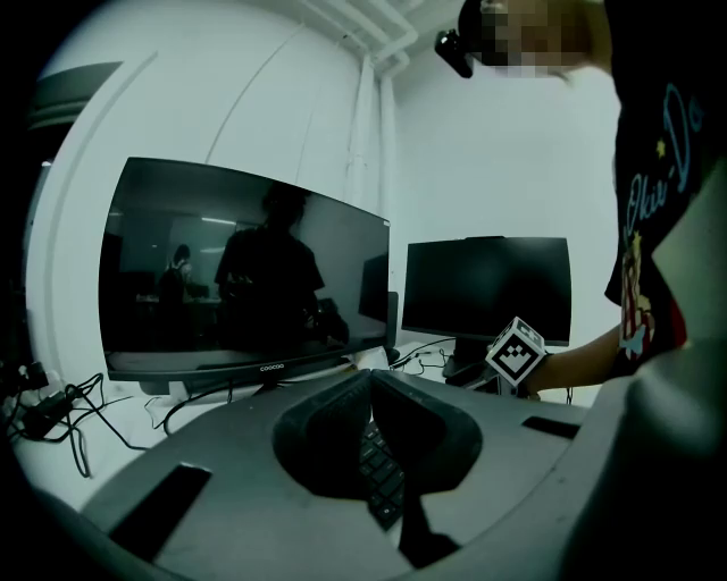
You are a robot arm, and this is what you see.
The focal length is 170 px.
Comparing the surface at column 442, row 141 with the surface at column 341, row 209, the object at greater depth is the surface at column 442, row 141.
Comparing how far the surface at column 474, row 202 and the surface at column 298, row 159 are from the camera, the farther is the surface at column 474, row 202.
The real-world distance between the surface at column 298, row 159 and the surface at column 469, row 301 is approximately 0.781 m.
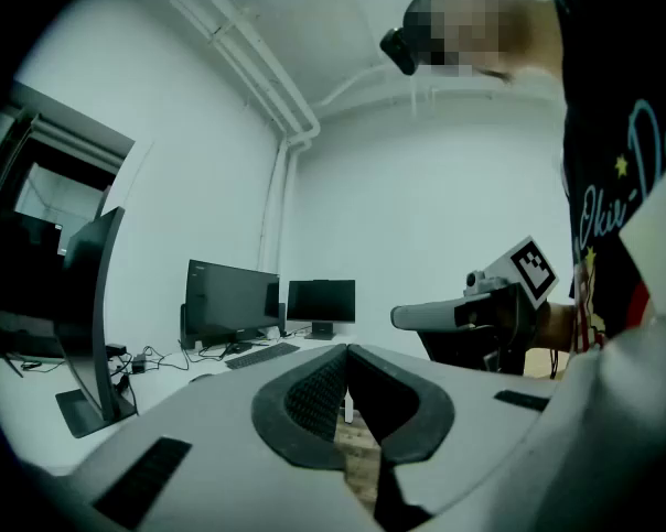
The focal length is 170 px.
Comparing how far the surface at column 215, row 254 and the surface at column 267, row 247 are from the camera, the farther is the surface at column 267, row 247.
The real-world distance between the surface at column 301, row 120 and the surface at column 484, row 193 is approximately 2.059 m.
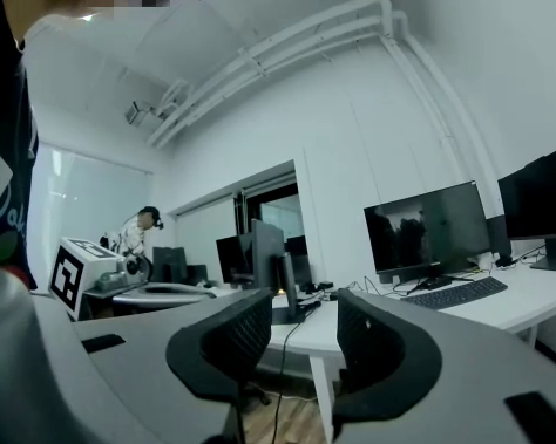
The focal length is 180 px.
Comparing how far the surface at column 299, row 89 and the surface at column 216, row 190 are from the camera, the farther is the surface at column 216, row 190.
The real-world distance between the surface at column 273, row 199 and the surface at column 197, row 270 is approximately 1.165 m.
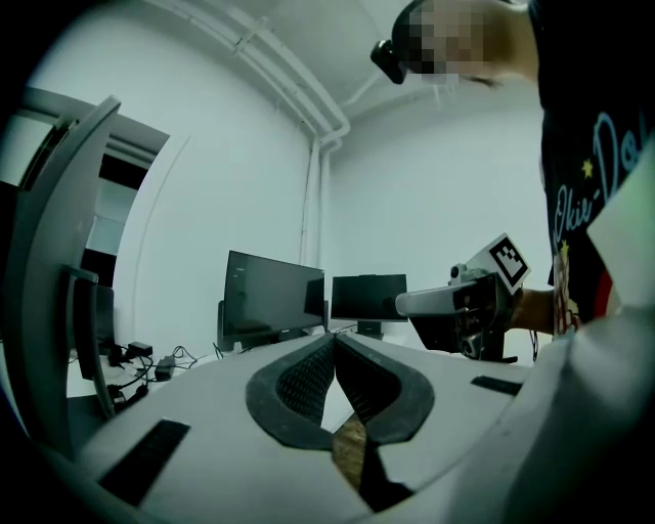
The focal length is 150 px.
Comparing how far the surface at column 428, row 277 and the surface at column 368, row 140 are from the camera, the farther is the surface at column 368, row 140.
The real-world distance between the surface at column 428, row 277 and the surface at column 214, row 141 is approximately 1.727 m.
